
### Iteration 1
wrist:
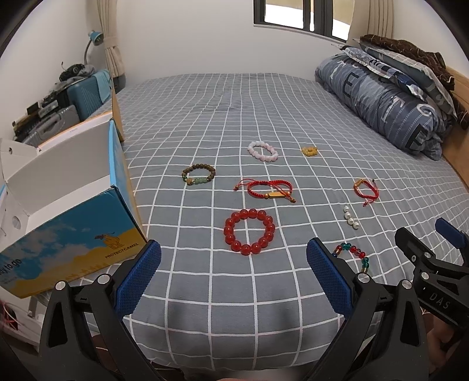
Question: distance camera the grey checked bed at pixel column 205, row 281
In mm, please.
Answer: 192 mm

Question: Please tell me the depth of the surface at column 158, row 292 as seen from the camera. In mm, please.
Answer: 177 mm

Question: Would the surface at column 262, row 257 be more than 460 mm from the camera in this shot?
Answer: No


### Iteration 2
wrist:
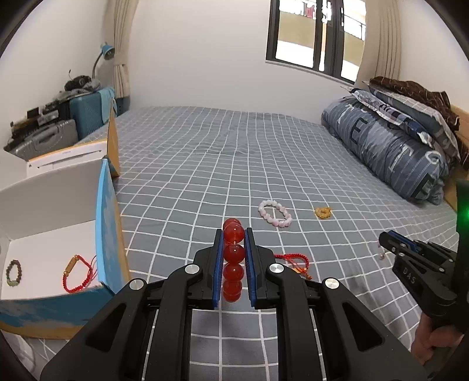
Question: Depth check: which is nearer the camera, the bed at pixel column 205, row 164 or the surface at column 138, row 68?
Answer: The bed at pixel column 205, row 164


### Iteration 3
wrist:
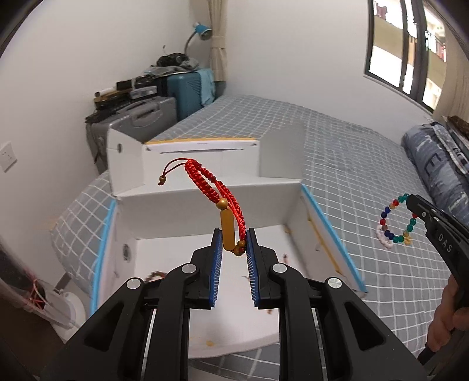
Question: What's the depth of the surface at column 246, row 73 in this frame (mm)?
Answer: 1081 mm

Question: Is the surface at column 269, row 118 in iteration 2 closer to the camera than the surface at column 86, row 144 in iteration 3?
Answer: No

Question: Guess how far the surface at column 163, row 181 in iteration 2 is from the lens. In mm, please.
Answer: 425 mm


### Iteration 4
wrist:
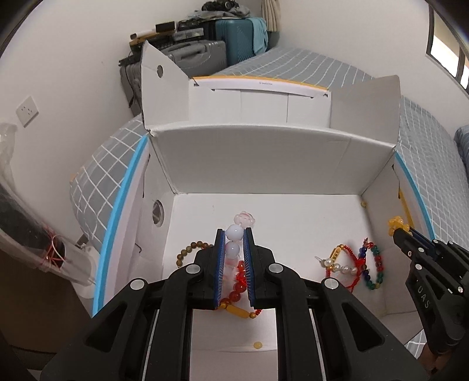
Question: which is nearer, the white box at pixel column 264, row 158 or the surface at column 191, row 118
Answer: The white box at pixel column 264, row 158

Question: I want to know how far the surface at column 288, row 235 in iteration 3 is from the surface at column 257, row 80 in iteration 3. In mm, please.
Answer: 1143 mm

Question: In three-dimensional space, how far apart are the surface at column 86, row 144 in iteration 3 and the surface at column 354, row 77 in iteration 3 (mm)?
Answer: 1624 mm

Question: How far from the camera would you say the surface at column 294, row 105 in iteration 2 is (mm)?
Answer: 1095 mm

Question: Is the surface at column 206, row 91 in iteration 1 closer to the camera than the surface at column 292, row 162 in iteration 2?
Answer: No

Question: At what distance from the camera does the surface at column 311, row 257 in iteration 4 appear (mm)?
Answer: 217 mm

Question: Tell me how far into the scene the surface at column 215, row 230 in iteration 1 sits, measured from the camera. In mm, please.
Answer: 250 mm

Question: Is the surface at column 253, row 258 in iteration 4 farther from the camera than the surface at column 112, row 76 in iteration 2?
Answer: No

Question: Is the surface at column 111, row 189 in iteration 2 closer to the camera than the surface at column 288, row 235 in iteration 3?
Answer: Yes

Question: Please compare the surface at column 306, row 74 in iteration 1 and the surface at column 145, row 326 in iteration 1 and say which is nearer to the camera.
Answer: The surface at column 145, row 326 in iteration 1

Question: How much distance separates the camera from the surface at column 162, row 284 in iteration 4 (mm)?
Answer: 70 mm

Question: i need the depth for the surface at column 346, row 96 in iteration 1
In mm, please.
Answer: 758 mm

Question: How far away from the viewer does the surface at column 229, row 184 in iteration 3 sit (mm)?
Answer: 299 mm

